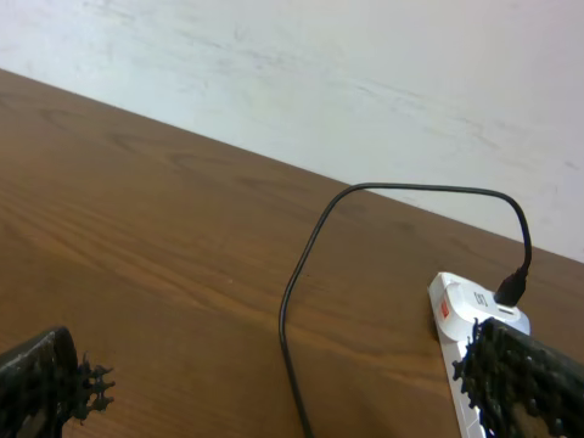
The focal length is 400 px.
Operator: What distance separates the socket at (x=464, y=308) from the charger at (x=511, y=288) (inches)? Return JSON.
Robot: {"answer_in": 1.8}
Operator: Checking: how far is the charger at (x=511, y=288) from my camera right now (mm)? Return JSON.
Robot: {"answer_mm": 343}
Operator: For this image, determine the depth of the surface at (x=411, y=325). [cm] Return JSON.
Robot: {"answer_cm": 37.4}
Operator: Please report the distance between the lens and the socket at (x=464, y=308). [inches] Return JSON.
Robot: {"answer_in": 13.2}
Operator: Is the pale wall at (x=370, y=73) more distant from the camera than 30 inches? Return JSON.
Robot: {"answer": false}
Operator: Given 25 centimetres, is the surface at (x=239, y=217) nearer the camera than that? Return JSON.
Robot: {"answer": false}
